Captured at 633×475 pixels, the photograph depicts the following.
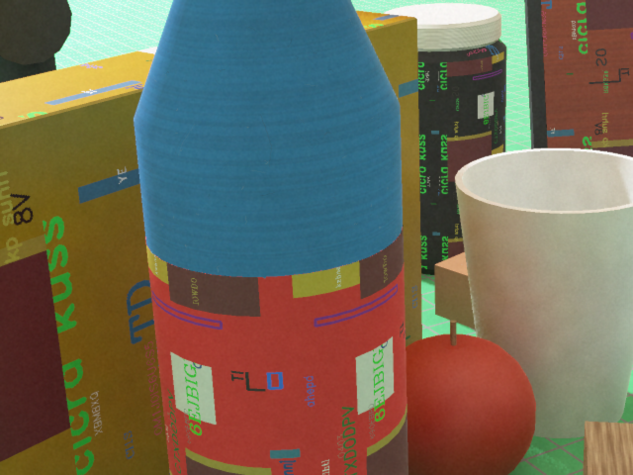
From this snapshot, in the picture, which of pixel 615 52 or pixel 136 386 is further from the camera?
pixel 615 52

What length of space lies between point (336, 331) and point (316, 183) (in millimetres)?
44

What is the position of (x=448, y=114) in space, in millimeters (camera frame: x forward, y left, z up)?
(658, -73, 68)

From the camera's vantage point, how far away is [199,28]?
1.019 ft

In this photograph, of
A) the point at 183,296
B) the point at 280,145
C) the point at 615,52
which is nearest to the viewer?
the point at 280,145

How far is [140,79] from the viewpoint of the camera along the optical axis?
0.412 meters

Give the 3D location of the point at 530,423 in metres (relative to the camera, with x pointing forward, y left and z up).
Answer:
(0.469, -0.085, -0.073)

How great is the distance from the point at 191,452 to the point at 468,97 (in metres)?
0.360

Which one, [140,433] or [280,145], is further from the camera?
[140,433]

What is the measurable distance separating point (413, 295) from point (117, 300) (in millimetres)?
172

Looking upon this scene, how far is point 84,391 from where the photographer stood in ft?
1.339

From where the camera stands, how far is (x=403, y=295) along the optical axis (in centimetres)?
35.2

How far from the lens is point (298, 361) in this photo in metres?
0.326

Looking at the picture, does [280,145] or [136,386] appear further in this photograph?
[136,386]

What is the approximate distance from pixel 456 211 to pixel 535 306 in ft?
0.628

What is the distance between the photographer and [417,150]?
20.45 inches

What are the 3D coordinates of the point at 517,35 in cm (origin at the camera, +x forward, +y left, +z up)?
(134.3, -22.8, 22.9)

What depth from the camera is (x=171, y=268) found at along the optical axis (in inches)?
12.96

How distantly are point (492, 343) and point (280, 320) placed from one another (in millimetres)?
182

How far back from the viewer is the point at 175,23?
0.318 metres

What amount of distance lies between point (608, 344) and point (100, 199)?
0.230 metres

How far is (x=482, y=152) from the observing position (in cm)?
67.2

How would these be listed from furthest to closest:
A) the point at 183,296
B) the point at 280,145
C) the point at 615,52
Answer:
the point at 615,52 > the point at 183,296 > the point at 280,145
